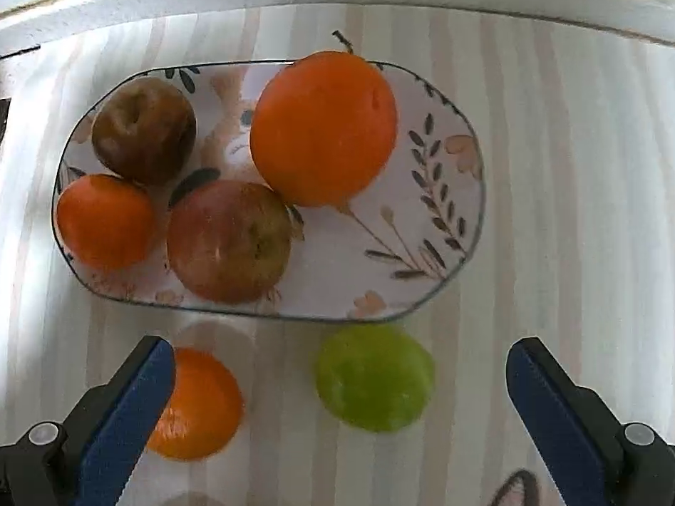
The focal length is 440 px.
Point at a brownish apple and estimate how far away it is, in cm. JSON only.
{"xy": [229, 232], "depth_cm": 20.6}
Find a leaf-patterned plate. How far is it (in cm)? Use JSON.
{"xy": [371, 258], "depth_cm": 25.6}
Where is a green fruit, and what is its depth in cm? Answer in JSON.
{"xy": [371, 370], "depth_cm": 20.3}
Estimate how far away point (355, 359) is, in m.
0.21
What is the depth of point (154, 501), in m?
0.23
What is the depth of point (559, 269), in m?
0.25
